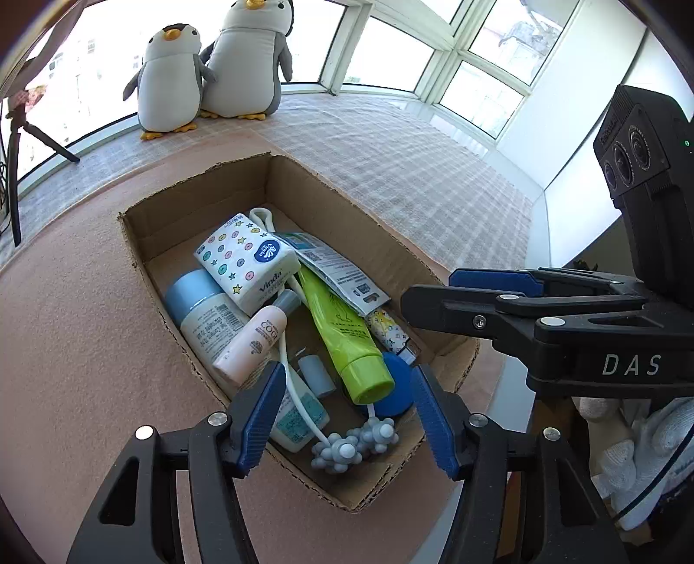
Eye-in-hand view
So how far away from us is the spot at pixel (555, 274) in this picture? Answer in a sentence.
The distance between the camera and the spot at pixel (555, 274) comes out to 0.116 metres.
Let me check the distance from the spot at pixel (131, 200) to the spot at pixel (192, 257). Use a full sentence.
Measured point to point, the spot at pixel (131, 200) and the spot at pixel (192, 257) are 0.144 metres apart.
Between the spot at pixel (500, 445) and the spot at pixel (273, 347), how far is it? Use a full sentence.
The estimated distance from the spot at pixel (500, 445) to the spot at pixel (273, 347) is 0.141 metres.
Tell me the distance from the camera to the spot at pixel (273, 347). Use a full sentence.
The spot at pixel (273, 347) is at a depth of 0.166 metres.
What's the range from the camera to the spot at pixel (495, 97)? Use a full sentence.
The spot at pixel (495, 97) is at a depth of 0.911 metres.
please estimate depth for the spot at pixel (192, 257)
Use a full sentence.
In this image, the depth of the spot at pixel (192, 257) is roughly 0.214 metres.
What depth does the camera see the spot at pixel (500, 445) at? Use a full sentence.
From the lens, the spot at pixel (500, 445) is about 0.061 metres away.
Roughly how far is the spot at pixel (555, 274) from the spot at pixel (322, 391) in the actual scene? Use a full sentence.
The real-world distance between the spot at pixel (555, 274) and the spot at pixel (322, 391) is approximately 0.162 metres.
